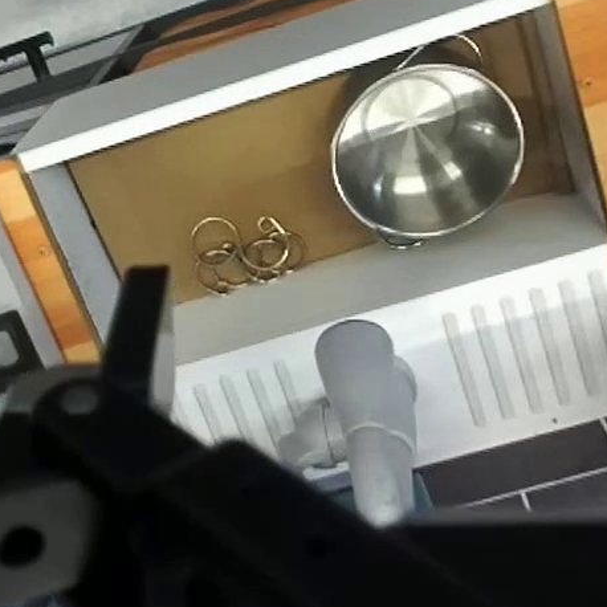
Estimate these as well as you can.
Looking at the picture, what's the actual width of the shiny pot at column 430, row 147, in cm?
12.2 centimetres.
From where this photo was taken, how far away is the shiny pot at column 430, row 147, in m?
0.637 metres.
